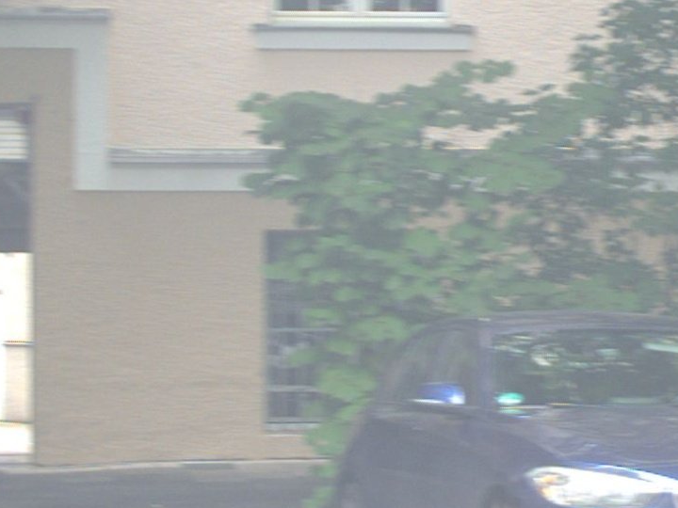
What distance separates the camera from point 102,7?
2320 cm

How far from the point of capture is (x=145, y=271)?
2314cm

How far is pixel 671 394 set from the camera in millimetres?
15023

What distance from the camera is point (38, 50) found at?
2305 centimetres

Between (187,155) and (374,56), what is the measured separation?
153cm

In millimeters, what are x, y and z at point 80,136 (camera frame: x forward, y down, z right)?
(23078, -831, -1846)

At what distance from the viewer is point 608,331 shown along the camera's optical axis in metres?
14.4

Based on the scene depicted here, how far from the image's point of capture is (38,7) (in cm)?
2319

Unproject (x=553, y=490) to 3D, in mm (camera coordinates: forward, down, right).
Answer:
(12678, 924, 844)

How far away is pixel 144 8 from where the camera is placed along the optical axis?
76.3ft

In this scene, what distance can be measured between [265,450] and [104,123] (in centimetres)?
260

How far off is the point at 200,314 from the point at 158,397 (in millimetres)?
659

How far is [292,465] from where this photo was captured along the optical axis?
894 inches

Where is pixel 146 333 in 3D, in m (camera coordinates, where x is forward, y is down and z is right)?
(23.14, 0.56, -1.38)

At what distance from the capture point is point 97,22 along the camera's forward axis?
75.9ft
